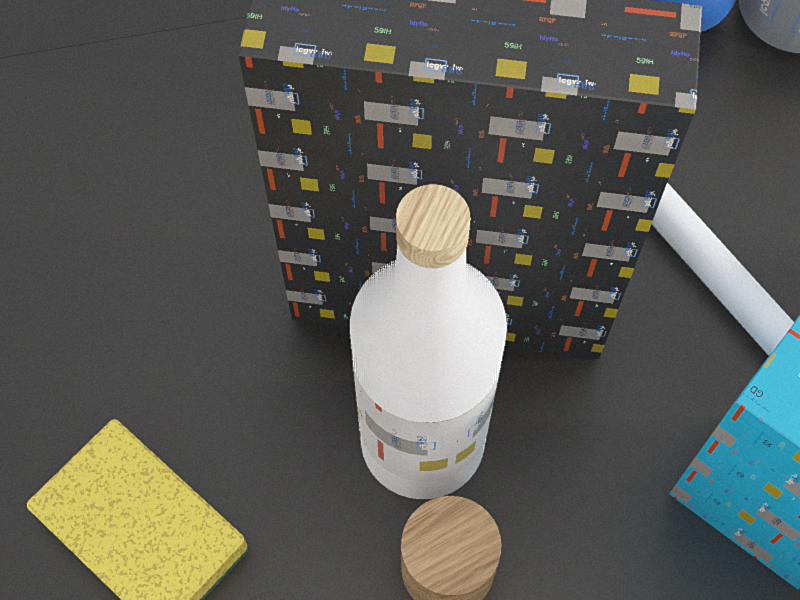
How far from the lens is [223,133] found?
89.6 cm

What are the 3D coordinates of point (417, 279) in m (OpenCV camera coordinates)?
(0.007, -0.009, 0.558)

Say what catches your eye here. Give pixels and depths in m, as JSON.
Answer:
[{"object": "cylinder", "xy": [450, 550], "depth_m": 0.725}, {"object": "box", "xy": [480, 124], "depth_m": 0.592}]

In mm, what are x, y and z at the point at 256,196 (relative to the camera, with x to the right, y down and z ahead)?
(-95, -69, 877)

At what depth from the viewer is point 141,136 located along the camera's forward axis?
896 mm

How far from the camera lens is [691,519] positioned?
79.1 cm

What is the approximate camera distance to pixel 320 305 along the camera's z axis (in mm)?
813

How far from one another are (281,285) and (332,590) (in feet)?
0.653

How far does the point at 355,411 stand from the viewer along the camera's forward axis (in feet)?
2.684

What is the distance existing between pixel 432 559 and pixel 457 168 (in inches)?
8.84

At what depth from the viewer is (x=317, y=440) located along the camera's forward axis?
0.811 meters

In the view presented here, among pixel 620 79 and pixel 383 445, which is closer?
pixel 620 79

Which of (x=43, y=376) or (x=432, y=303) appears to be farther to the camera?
(x=43, y=376)

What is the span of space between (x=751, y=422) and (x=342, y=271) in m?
0.248

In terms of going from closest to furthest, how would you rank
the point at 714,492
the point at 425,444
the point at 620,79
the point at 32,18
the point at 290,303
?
the point at 620,79
the point at 425,444
the point at 714,492
the point at 290,303
the point at 32,18

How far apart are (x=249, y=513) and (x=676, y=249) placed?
0.317m

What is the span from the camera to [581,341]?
808mm

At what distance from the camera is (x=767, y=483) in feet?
2.252
